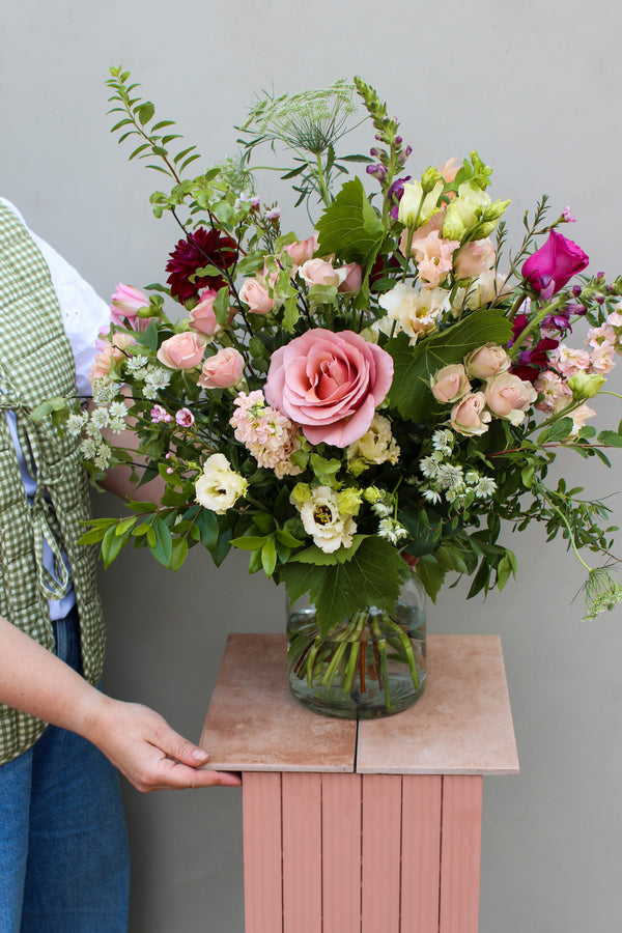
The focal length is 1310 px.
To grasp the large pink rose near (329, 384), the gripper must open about 0.12 m.
